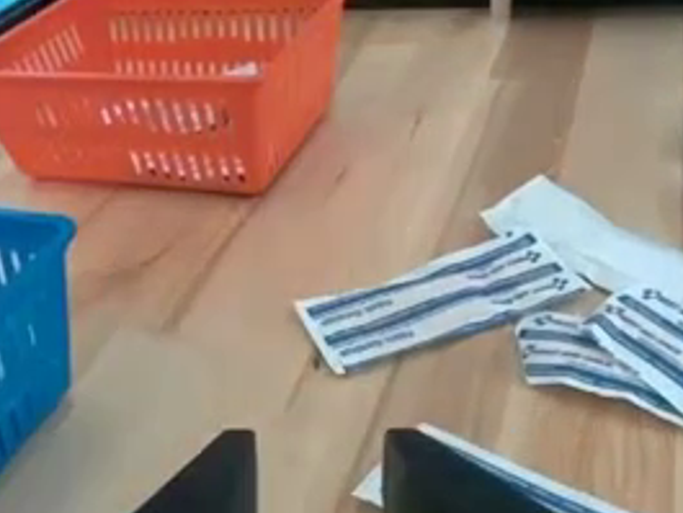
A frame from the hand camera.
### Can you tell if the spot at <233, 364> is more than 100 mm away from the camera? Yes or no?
Yes.

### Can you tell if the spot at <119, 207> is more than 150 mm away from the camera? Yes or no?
Yes.

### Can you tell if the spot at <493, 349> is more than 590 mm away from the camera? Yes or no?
No.

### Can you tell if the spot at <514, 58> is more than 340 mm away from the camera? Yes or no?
Yes.

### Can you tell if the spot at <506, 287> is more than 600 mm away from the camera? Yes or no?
No.

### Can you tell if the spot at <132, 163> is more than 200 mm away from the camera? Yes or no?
Yes.

